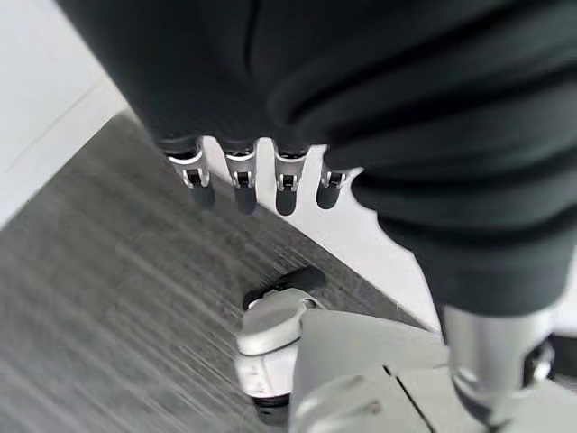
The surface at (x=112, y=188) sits 599 millimetres from the camera.
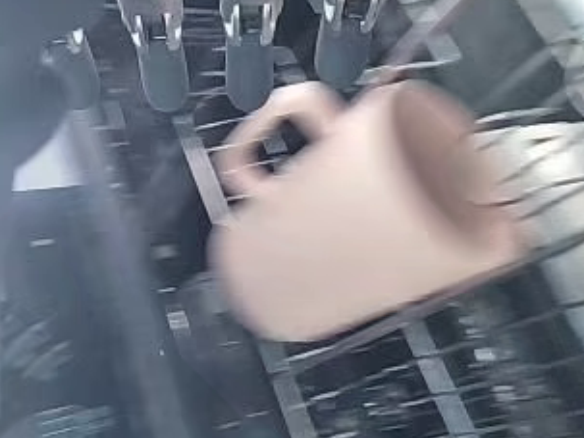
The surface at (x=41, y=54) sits 61 millimetres from the camera.
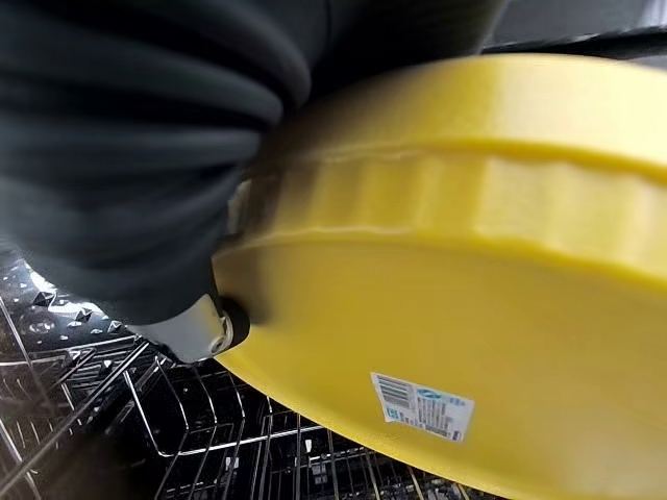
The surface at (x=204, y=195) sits 62 millimetres from the camera.
